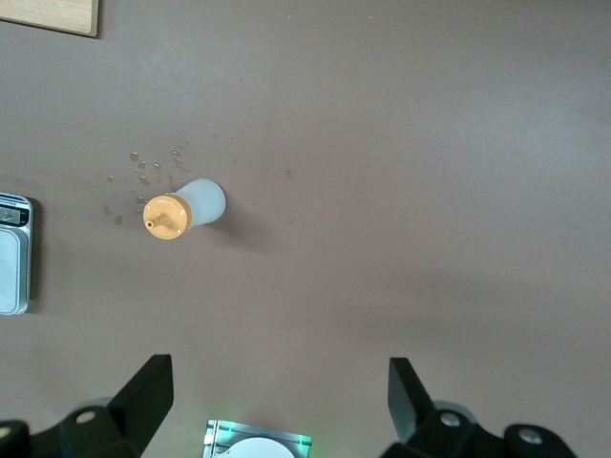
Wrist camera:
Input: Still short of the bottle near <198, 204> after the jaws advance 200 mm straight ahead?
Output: yep
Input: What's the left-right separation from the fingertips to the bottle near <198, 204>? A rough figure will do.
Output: left: 5 in
